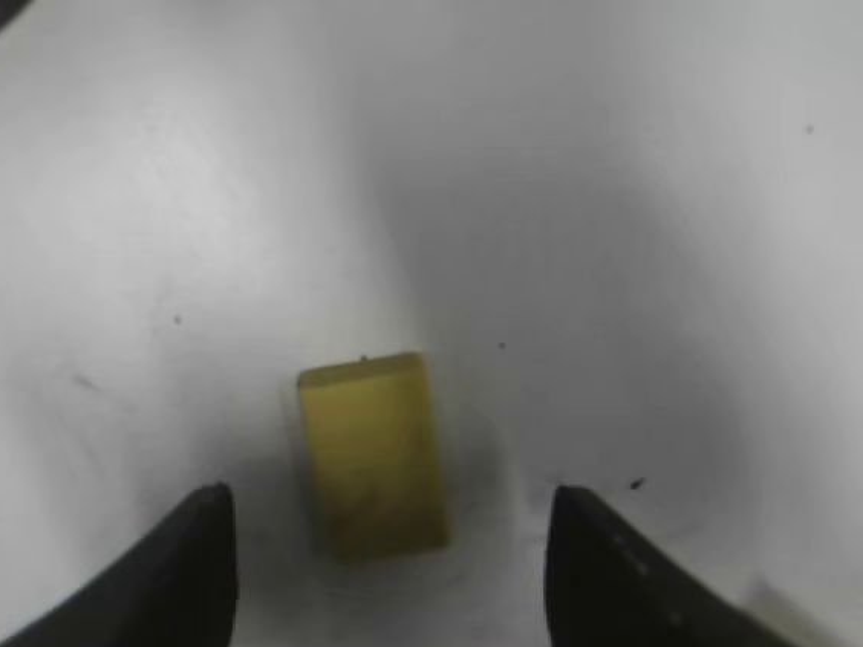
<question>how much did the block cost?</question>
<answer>can't tell from a photo</answer>
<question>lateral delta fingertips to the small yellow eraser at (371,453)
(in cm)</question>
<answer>left: 0.3</answer>
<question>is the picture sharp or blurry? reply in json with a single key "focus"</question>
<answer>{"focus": "blurry"}</answer>
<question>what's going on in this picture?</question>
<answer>a yellow rectangular block sits on a pale, marked-up surface, with two dark gripper fingers at the bottom edge.</answer>
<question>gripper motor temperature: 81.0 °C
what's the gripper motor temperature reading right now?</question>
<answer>the gripper motor is reading 81.0 °c.</answer>
